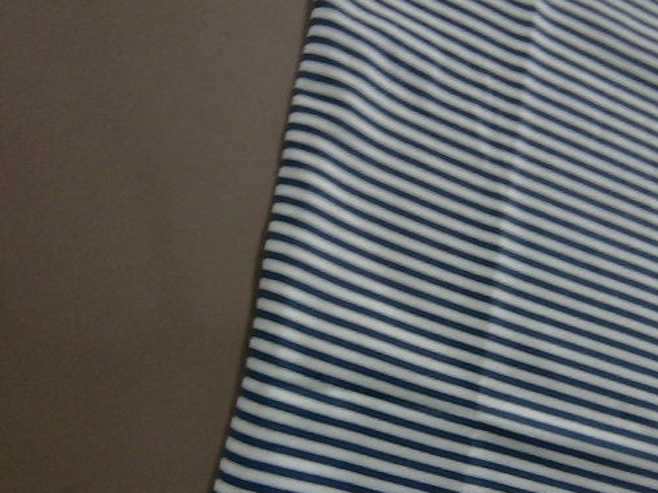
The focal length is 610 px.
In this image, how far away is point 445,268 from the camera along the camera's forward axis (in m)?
0.23

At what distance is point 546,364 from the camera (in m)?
0.24

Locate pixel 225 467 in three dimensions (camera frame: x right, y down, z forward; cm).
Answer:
(-3.3, 7.0, 19.5)

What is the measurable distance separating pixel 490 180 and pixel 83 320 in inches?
6.23

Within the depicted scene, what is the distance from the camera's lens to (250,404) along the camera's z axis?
199mm

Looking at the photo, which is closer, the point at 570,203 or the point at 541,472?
the point at 541,472

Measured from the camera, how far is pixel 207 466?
194 millimetres

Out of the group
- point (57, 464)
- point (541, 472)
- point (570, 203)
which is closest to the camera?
point (57, 464)

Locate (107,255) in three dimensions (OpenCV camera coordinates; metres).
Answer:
(-0.068, 0.003, 0.192)

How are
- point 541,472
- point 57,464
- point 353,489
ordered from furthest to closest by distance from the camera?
point 541,472
point 353,489
point 57,464

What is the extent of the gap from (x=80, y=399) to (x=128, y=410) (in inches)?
0.56

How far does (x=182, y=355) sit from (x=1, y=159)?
80 millimetres

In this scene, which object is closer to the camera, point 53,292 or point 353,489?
point 53,292

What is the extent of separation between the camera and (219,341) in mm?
199

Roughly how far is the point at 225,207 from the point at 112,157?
3.8 cm

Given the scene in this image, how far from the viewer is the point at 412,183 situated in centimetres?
23.3

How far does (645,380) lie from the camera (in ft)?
0.83

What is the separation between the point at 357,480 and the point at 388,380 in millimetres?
36

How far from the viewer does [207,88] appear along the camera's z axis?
0.20 metres

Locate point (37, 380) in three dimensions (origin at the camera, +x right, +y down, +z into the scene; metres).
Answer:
(-0.086, 0.040, 0.183)

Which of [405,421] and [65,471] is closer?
[65,471]

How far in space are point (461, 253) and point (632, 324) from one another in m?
0.09

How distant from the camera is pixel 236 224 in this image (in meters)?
0.20
